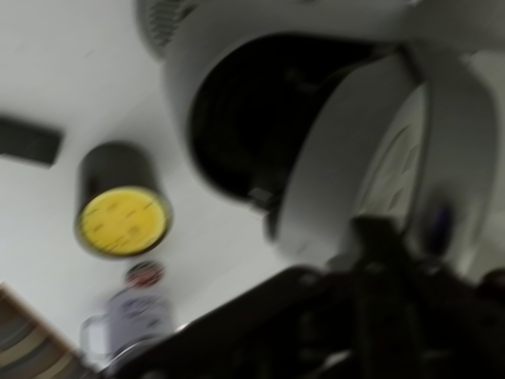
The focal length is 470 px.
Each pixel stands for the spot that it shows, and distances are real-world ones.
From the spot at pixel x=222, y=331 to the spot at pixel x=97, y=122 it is 47 cm.
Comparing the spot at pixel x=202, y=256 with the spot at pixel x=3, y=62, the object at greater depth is the spot at pixel x=202, y=256.
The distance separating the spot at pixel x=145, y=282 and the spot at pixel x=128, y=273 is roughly 3 cm.
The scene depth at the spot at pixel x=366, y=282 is 12 cm.
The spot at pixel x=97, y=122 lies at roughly 53 cm from the camera.
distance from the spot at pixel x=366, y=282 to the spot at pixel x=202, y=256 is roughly 56 cm
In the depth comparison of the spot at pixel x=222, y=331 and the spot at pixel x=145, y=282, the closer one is the spot at pixel x=222, y=331.
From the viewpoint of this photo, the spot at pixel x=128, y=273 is 59 cm away.
